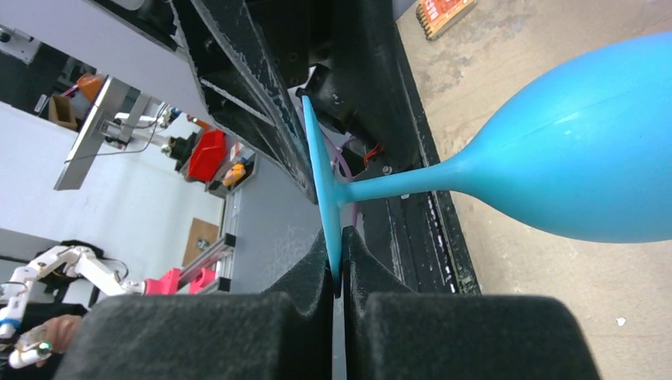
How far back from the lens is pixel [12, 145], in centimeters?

226.8 cm, roughly.

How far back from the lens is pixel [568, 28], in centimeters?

36.7 cm, roughly.

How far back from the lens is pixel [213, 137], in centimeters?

126.6 cm, roughly.

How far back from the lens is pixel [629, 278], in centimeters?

25.5 cm, roughly.

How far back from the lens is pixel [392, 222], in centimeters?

45.3 cm, roughly.

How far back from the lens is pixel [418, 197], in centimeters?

44.0 cm, roughly.

